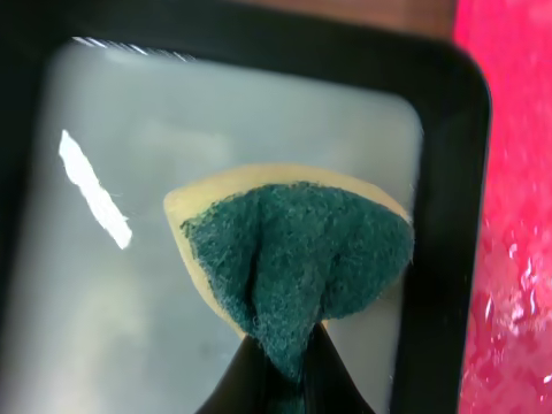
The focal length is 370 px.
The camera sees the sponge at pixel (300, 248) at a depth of 8.0 cm.
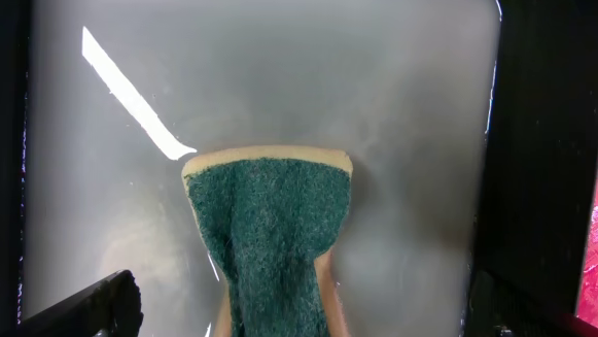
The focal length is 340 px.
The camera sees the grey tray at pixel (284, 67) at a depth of 12.4 cm.
